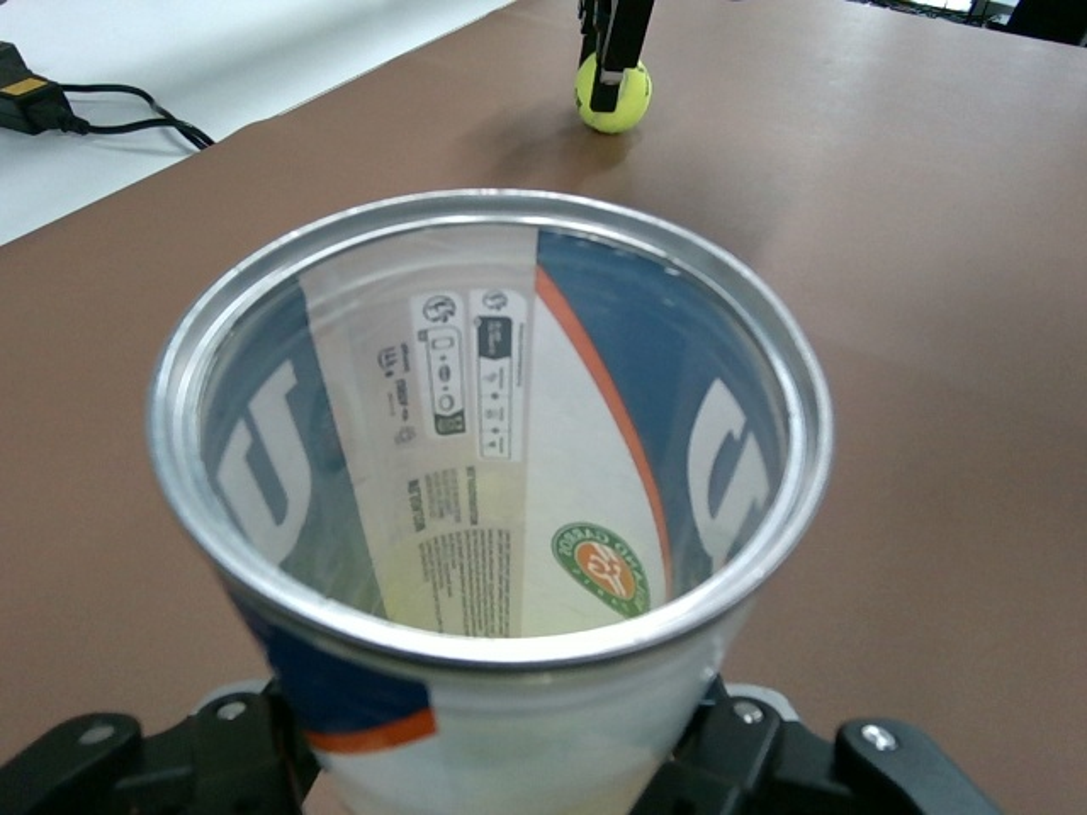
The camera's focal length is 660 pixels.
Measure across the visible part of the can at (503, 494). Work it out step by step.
True span ~ 9.7 cm
Endpoints: (258, 638), (795, 324)
Span in pixels = sqrt((795 - 258)**2 + (638 - 324)**2) = 622 px
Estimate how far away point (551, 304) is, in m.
0.147
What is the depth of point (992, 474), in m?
0.340
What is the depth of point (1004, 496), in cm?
33.2
